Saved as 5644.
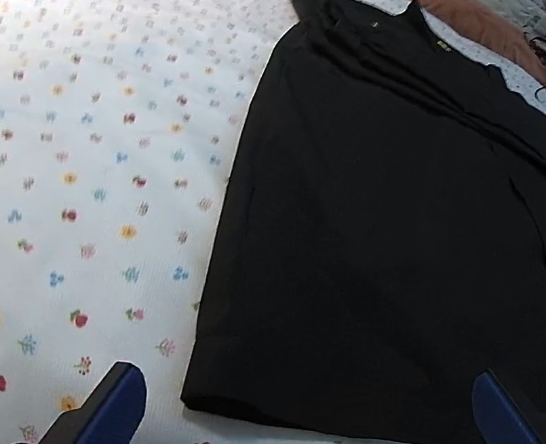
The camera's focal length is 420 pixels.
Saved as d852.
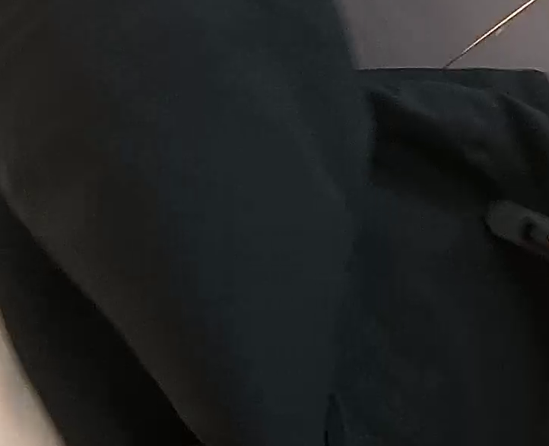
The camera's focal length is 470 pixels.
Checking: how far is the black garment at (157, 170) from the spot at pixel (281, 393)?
5.4 cm

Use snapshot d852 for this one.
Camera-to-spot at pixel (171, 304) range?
9.2 cm

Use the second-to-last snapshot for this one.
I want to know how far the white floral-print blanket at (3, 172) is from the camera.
17.7 cm

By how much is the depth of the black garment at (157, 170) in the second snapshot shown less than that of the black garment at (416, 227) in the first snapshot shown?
15.8 cm

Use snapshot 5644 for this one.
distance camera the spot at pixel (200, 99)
27.6 cm

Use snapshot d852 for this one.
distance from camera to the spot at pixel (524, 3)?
84.0 cm

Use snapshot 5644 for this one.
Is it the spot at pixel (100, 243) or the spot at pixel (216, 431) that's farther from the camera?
the spot at pixel (100, 243)

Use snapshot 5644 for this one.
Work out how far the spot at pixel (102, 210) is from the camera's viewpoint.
18.7 cm

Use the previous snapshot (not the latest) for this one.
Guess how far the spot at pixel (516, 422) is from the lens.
7.4 cm

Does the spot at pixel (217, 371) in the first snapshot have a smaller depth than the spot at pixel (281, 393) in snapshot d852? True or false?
false

